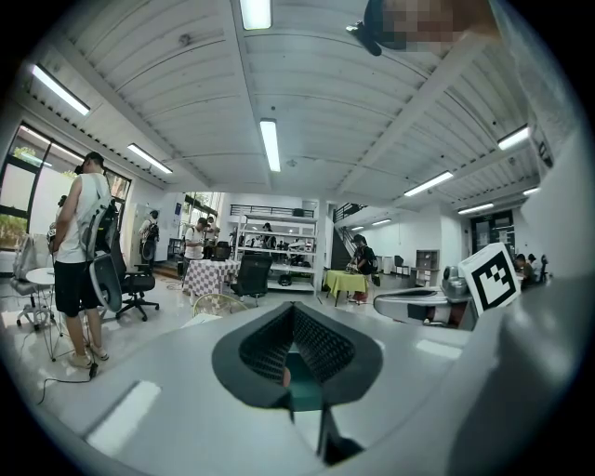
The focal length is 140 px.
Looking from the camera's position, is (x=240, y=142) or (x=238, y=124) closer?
(x=238, y=124)

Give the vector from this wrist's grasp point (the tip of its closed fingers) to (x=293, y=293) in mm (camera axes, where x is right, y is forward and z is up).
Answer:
(-38, 3172, -1350)

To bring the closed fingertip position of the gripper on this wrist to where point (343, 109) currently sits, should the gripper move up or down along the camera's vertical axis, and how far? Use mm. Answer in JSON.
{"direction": "up", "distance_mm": 1714}

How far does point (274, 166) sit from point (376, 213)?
4221mm

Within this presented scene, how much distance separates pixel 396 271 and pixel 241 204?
6618 millimetres

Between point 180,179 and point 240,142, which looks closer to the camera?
point 240,142

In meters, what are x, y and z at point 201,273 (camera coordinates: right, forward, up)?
(-1.405, 1.855, -0.571)

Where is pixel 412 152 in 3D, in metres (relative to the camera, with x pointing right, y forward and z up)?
(2.129, 1.872, 1.506)

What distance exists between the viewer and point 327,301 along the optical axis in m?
2.856

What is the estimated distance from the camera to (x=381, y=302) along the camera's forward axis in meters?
0.160

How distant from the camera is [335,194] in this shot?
13.005ft

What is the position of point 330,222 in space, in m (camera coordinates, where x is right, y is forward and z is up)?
(1.459, 5.578, 0.544)

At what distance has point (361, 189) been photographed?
3670 millimetres

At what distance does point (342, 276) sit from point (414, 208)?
408.9 cm

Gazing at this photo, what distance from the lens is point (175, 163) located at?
7.760ft

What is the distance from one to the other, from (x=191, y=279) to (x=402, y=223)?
6.579 metres

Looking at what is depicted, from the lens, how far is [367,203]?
4.015 metres

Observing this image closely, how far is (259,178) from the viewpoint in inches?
139.22

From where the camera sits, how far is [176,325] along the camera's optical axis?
4.197 feet

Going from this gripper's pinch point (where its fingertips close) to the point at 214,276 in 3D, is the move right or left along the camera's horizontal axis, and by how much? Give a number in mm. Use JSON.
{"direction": "left", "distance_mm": 1142}

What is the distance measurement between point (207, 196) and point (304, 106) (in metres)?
4.830

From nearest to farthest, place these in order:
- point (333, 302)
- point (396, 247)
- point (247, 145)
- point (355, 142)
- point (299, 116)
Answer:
point (299, 116) → point (355, 142) → point (247, 145) → point (333, 302) → point (396, 247)

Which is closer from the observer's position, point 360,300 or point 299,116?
point 299,116

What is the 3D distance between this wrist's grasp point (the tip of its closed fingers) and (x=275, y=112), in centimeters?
229.7

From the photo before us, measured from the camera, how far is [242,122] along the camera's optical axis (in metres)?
1.716

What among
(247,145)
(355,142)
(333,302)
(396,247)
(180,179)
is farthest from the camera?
(396,247)

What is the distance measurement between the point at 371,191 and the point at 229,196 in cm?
507.2
